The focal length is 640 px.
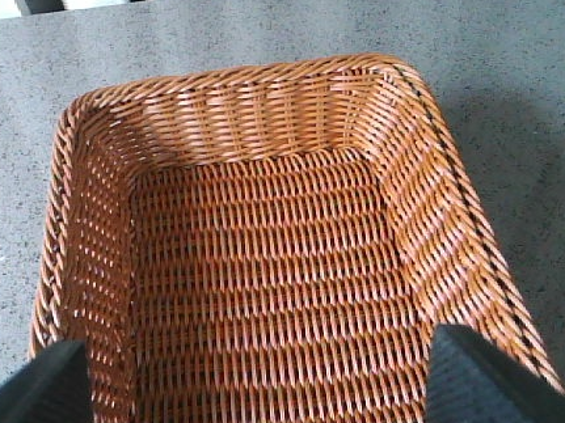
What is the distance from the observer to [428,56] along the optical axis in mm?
551

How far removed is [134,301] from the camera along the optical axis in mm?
394

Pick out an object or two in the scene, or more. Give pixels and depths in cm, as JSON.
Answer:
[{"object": "brown basket", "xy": [248, 121], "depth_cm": 45.2}]

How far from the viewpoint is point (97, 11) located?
0.61 m

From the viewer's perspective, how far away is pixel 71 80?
54.9cm

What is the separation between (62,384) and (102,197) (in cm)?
33.4

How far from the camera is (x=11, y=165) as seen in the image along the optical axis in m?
0.49

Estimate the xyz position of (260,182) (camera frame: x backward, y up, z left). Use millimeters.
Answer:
(-449, 20, 16)

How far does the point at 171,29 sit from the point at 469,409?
21.48 inches

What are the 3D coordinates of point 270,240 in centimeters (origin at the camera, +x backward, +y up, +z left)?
(-41.8, -1.9, 0.8)

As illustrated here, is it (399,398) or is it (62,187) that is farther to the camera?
(62,187)

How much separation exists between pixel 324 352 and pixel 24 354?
181mm

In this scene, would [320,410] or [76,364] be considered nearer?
[76,364]

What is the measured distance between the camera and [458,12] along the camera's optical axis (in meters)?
0.59

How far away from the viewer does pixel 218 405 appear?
1.151 feet

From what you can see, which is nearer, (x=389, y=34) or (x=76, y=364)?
(x=76, y=364)

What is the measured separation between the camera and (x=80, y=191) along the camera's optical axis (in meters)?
0.39
